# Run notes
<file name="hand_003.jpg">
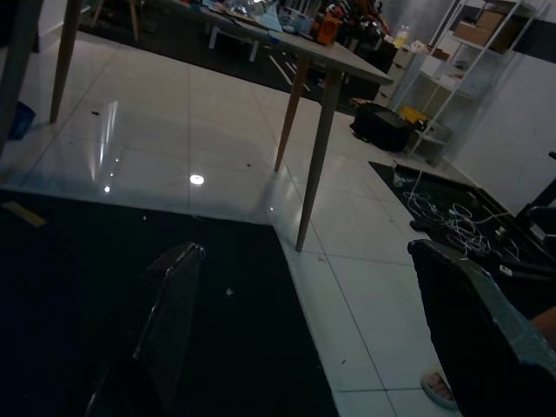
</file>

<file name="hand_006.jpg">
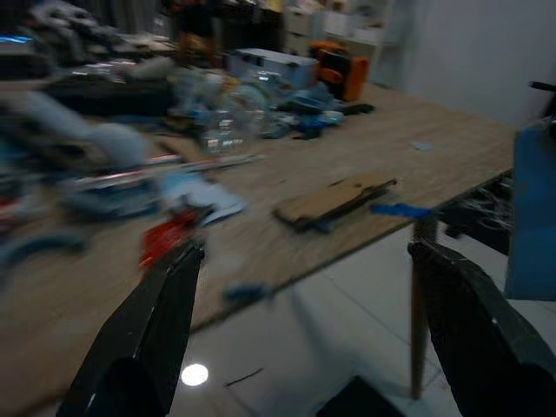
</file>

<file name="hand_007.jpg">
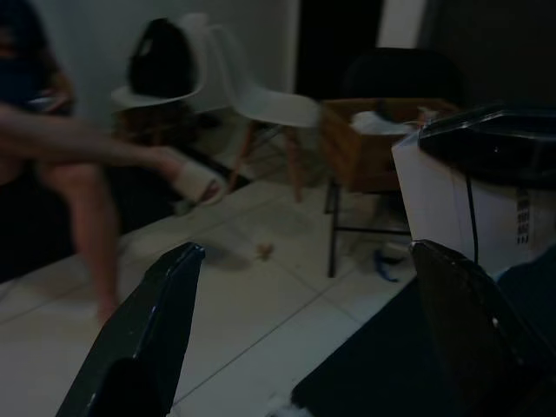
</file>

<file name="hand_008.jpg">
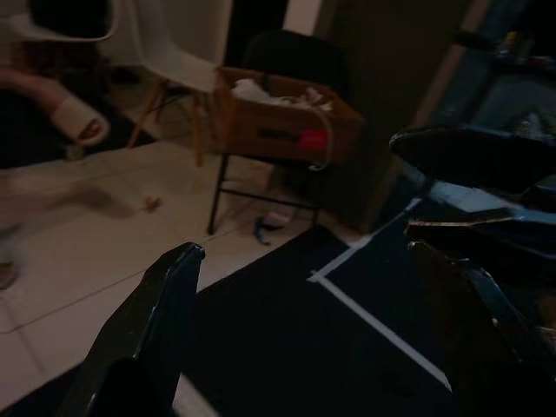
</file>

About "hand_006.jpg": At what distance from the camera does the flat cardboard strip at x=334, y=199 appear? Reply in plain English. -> Around 0.35 meters.
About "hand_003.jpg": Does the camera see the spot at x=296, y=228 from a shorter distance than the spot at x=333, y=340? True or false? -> false
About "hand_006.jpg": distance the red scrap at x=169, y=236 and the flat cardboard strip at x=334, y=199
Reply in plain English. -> Close to 0.16 meters.
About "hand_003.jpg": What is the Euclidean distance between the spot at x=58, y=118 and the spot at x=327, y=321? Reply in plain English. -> approx 1.40 meters
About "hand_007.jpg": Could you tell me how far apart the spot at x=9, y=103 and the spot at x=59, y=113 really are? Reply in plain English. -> Estimated: 0.12 meters.
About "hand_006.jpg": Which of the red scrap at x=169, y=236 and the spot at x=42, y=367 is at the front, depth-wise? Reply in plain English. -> the spot at x=42, y=367
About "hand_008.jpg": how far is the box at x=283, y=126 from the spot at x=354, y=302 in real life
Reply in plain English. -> approx 0.63 meters
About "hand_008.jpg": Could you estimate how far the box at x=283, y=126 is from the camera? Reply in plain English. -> Approximately 1.05 meters.
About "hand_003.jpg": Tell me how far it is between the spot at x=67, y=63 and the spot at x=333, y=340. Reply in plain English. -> It comes to 1.40 meters.
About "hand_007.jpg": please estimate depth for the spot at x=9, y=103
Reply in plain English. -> About 0.98 meters.
